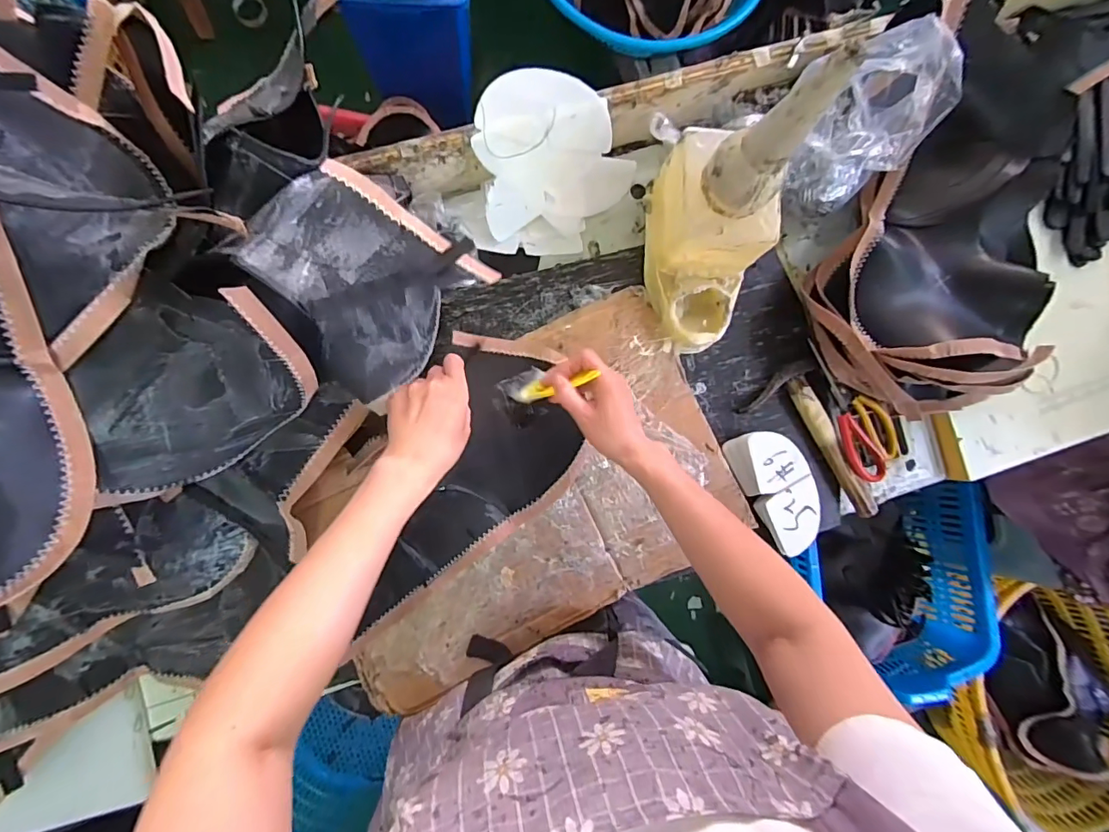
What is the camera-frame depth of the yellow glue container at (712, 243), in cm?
54.7
